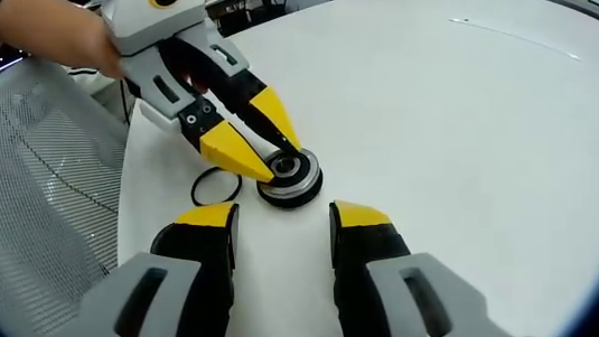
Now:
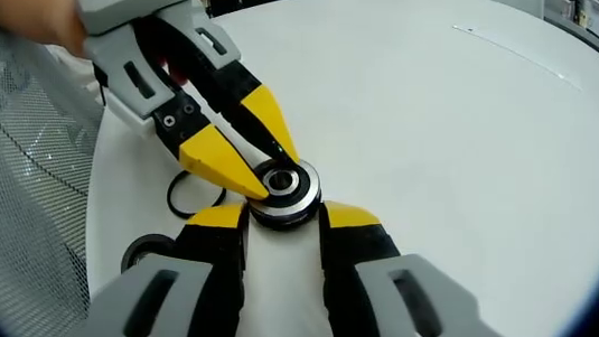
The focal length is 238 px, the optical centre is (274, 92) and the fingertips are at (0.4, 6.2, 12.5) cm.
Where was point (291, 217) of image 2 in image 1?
[295, 198]
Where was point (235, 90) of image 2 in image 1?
[245, 91]
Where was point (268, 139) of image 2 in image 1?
[273, 131]
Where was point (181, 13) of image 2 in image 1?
[198, 34]
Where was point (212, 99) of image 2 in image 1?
[227, 101]
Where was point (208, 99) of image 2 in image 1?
[224, 102]
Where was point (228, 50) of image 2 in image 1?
[238, 61]
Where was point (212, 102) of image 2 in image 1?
[227, 104]
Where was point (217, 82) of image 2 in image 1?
[230, 86]
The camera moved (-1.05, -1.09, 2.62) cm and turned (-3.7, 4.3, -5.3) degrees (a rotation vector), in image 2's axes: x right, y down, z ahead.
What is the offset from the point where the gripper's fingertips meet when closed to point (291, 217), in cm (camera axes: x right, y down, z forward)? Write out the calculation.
In image 1: (295, 198)
Lens distortion: too large to triangulate
Depth by eye ≈ 10.9 cm
Right of the camera ≈ 0.9 cm
Down from the camera ≈ 6.4 cm
Offset = (right, down, depth) − fingertips = (0.9, 6.4, 10.9) − (0.4, 6.2, 12.5) = (0.5, 0.2, -1.6) cm
Would closing now pinch that exact spot? yes
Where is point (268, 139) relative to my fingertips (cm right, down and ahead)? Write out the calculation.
In image 1: (273, 131)
Lens distortion: small
Corrected for the turn = (273, 131) rotated by (3.7, -4.3, 5.3) degrees = (252, 114)
Disparity in y = 114 − 139 = -25 px
Pixels from centre = 114 − 92 = 22 px
Depth = (focal length × move down − pixels from centre × move ahead) / disparity = (238 × (-1.09) − 22 × 2.62) / (-25) = (-259.42 − 57.64) / (-25) = -317.06 / (-25) = 12.7 cm
Right of the camera = (x − centre x) × depth / focal length = (268 − 274) × 12.7 / 238 = -0.3 cm
Down from the camera = (y − centre y) × depth / focal length = (139 − 92) × 12.7 / 238 = 2.5 cm
Offset = (right, down, depth) − fingertips = (-0.3, 2.5, 12.7) − (0.4, 6.2, 12.5) = (-0.7, -3.7, 0.2) cm
Would closing now pinch that exact spot? no
